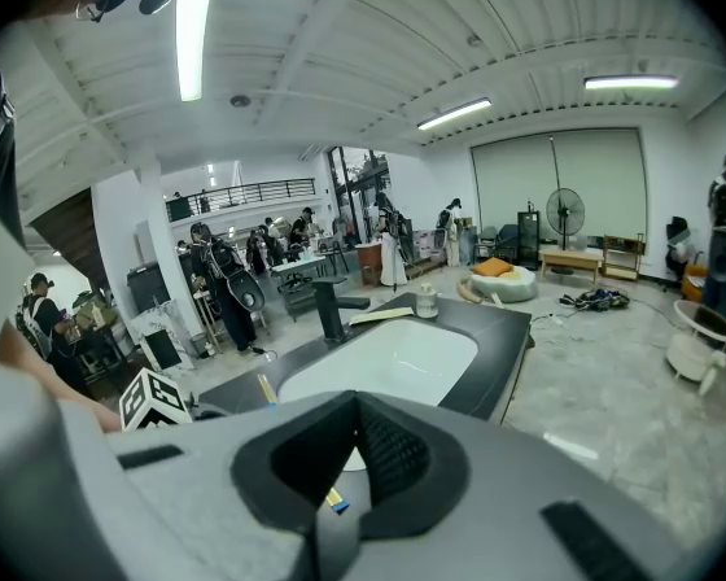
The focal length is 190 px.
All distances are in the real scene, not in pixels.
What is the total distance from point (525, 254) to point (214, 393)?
14.166 ft

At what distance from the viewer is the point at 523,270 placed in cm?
232.4

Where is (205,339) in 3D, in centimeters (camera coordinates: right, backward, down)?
(-194.5, -198.8, 58.5)

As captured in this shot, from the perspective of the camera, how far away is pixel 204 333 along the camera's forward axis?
2027 mm

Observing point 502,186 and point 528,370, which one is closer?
point 528,370

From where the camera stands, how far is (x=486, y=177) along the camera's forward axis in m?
3.477

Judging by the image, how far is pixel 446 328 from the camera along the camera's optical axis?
1.666 ft

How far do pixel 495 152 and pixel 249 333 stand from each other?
5.434m

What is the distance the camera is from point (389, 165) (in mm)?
4903

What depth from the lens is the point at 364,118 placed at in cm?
261.3

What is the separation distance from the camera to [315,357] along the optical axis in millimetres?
483

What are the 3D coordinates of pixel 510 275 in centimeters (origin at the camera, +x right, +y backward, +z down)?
(192.4, -222.4, -21.0)

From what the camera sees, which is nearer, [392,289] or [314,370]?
[314,370]

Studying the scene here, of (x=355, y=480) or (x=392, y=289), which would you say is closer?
(x=355, y=480)

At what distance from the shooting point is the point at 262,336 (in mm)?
2325

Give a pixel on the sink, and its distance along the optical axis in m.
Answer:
(396, 357), 0.487 m

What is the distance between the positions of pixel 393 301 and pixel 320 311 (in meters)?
0.312

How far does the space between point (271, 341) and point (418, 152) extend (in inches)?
197.20
